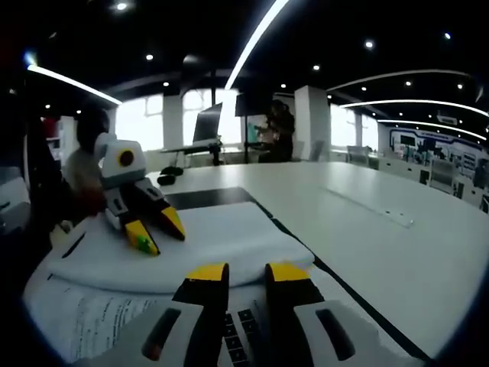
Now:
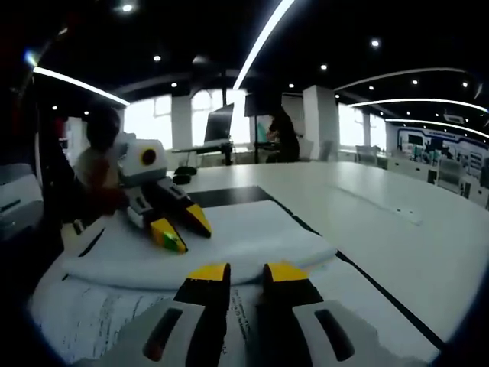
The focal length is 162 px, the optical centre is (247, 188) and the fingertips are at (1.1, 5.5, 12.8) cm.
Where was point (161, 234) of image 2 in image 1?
[135, 236]
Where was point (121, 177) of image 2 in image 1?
[101, 178]
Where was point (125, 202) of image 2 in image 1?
[104, 203]
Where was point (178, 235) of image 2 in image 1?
[151, 238]
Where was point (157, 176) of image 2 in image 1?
[136, 177]
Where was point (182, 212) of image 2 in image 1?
[158, 214]
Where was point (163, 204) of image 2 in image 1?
[139, 206]
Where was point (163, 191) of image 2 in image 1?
[141, 193]
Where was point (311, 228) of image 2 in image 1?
[289, 231]
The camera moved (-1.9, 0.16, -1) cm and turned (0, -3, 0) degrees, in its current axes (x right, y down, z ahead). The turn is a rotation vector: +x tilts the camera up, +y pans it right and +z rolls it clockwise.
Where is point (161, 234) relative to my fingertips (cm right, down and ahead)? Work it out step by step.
Same point in image 1: (135, 236)
Lens distortion: too large to triangulate
Estimated depth ≈ 15.9 cm
Right of the camera ≈ -9.7 cm
Down from the camera ≈ 5.2 cm
From the fingertips = (right, down, depth) - fingertips = (-9.7, 5.2, 15.9) - (1.1, 5.5, 12.8) = (-10.8, -0.3, 3.1) cm
Would the fingertips close on that exact spot? no
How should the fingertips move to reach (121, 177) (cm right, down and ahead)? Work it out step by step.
Same point in image 1: (101, 178)
Lens distortion: too large to triangulate
Estimated depth ≈ 18.9 cm
Right of the camera ≈ -19.0 cm
Down from the camera ≈ -1.7 cm
From the fingertips = (right, down, depth) - fingertips = (-19.0, -1.7, 18.9) - (1.1, 5.5, 12.8) = (-20.1, -7.2, 6.1) cm
Would the fingertips close on that exact spot? no
